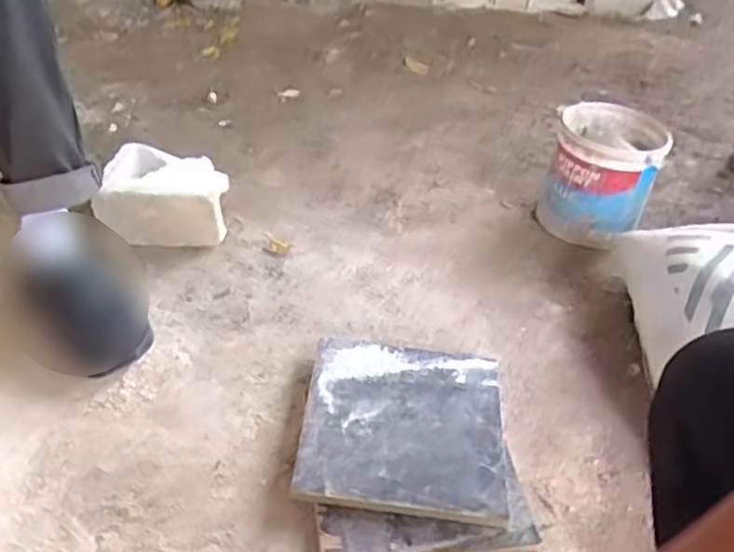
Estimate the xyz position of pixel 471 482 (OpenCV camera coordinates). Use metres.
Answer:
(0.121, 0.239, 0.808)

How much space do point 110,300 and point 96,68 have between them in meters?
0.79

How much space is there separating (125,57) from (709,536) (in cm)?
150.2

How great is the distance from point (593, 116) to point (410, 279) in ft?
1.45

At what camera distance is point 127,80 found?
1.53 m

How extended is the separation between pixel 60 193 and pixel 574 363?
721mm

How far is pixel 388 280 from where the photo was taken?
109.2 cm

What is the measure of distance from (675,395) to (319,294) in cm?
64.2

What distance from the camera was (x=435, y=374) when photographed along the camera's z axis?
3.043ft

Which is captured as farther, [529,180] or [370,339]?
[529,180]

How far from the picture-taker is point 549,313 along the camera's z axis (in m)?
1.05

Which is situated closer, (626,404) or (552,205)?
(626,404)

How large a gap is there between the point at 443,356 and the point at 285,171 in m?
0.48

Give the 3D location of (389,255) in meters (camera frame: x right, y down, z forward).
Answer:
(0.037, -0.034, 1.119)

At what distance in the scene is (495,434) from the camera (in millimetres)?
863

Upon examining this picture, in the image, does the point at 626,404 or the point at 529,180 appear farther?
the point at 529,180

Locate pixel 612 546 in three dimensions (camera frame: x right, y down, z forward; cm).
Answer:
(27.9, 30.8, 79.3)

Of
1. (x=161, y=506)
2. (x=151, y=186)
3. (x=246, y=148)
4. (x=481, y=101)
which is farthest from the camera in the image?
(x=481, y=101)

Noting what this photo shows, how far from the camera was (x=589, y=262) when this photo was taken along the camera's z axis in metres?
1.17

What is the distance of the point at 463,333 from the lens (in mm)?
1025

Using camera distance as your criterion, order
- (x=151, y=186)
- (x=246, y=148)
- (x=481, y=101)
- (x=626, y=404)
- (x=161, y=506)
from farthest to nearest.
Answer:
(x=481, y=101), (x=246, y=148), (x=151, y=186), (x=626, y=404), (x=161, y=506)

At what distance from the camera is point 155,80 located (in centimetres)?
153.7

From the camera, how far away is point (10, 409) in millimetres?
856
